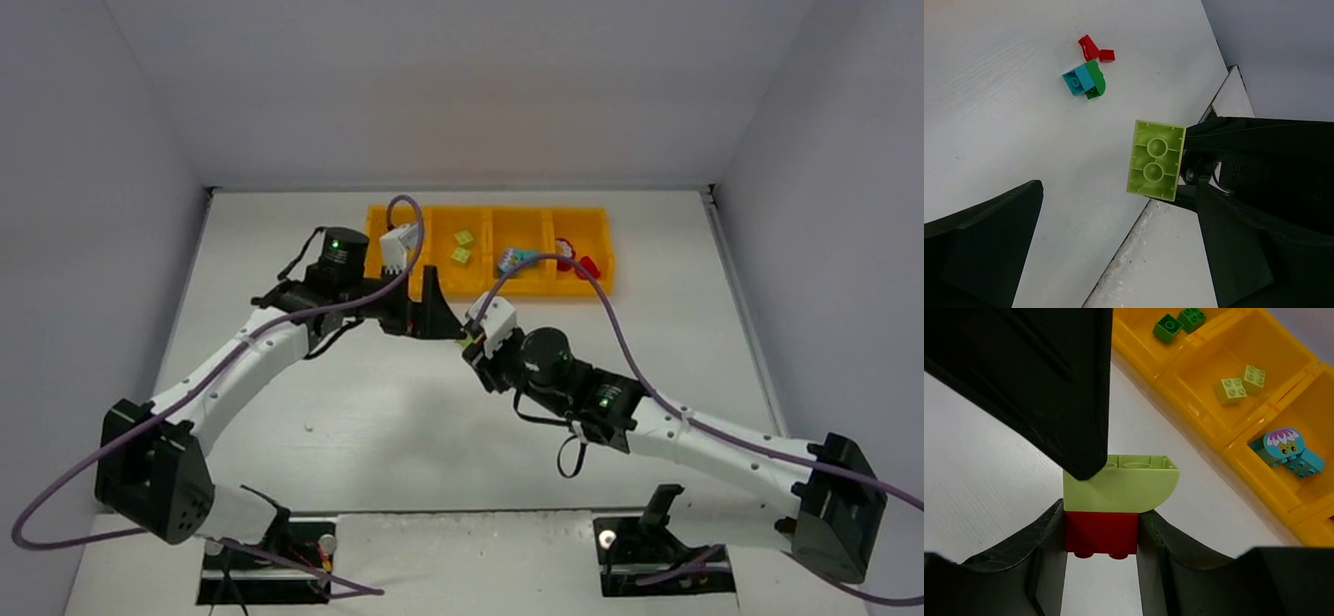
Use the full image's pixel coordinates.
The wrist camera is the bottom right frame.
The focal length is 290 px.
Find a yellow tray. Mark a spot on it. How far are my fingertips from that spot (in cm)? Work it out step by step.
Where the fingertips would meet: at (1100, 505), depth: about 14.9 cm
Yellow tray: at (1198, 369), depth: about 42.5 cm
Ahead = object depth - fingertip depth = 42.5 - 14.9 = 27.6 cm
Right of the fingertips: about 14.5 cm
Down from the fingertips: about -16.2 cm
Total distance = sqrt(ahead^2 + right^2 + down^2) = sqrt(27.6^2 + 14.5^2 + (-16.2)^2) = 35.1 cm
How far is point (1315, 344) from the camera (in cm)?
49.5
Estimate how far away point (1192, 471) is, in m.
0.37
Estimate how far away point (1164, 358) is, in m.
0.42
